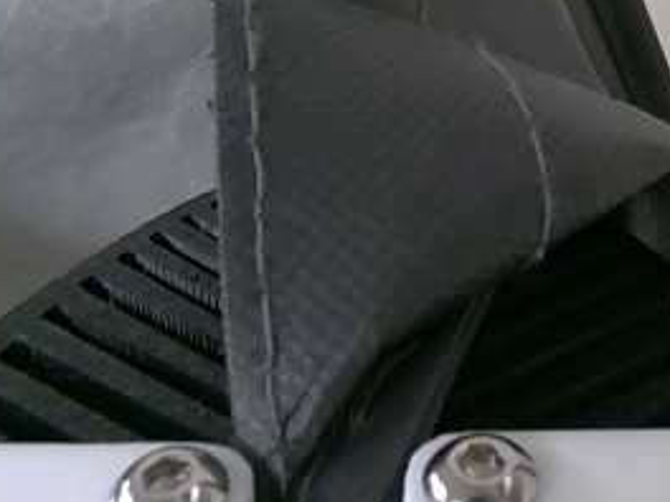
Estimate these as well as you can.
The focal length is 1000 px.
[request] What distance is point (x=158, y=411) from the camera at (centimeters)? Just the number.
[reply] 8.2
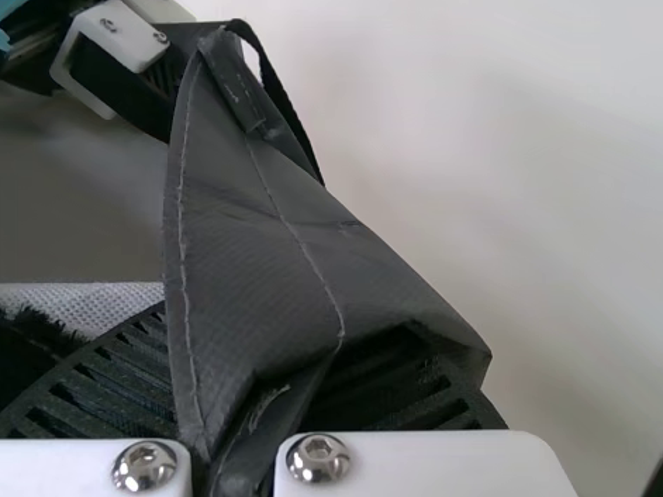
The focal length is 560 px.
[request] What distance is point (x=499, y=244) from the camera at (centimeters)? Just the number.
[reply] 36.6
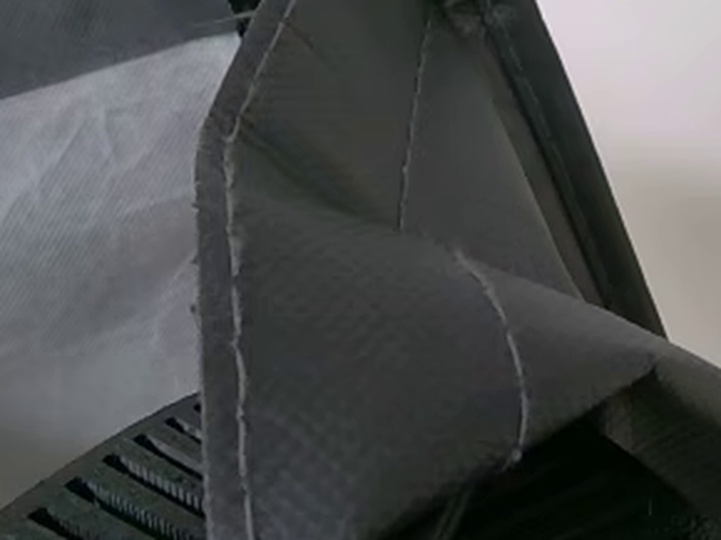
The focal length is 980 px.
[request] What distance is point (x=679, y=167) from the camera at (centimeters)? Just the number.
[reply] 43.2
